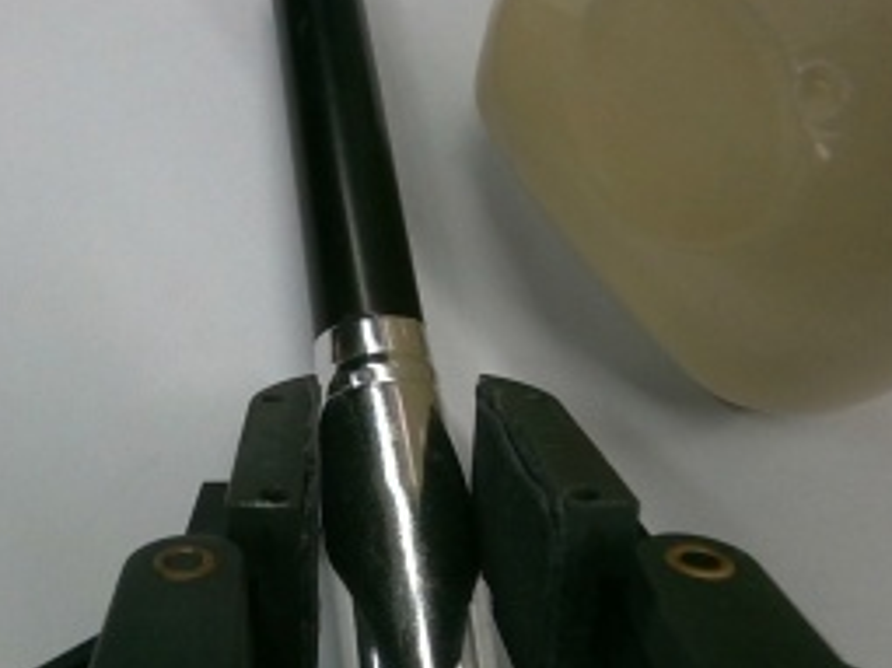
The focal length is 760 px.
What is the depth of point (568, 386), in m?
0.122
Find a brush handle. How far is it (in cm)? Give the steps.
Position in the image: (365, 285)
Edges: (297, 155), (387, 142)
Size in pixels = √((387 − 297)² + (155 − 142)²) = 91 px
Real size ≈ 1.2 cm
Distance = focal length × real size / size in pixels = 760 × 1.2 / 91 = 10.0 cm
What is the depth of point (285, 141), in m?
0.136
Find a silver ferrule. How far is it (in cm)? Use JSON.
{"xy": [393, 494], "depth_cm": 8.4}
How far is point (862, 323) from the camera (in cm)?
8.6
